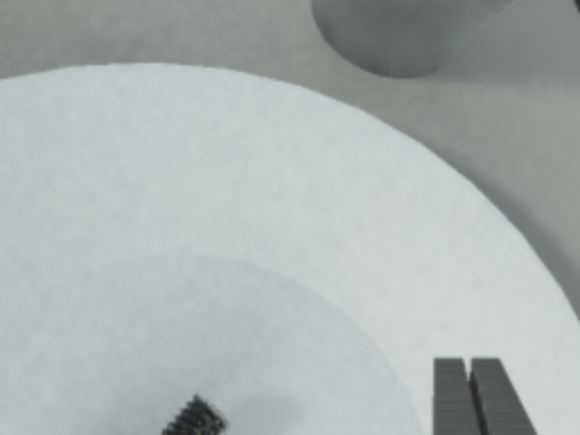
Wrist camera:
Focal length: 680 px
<question>In terms of distance from the camera, does the plate seen at (53, 357) exceed the spot at pixel (457, 75)? (Y/N)</question>
<answer>N</answer>
<question>the depth at the spot at pixel (163, 321)?</question>
<answer>approximately 192 mm</answer>
<question>Estimate the distance between the camera and the spot at pixel (353, 258).</question>
<answer>approximately 202 mm</answer>
<question>Verify: the spot at pixel (558, 7) has smaller depth from the camera than the spot at pixel (296, 334). (Y/N)</question>
<answer>N</answer>
<question>How far is the plate seen at (53, 357) from the spot at pixel (353, 258)?</question>
<answer>approximately 81 mm</answer>
<question>Determine whether the spot at pixel (443, 7) is located at a distance greater than 400 mm from the camera. (Y/N)</question>
<answer>N</answer>
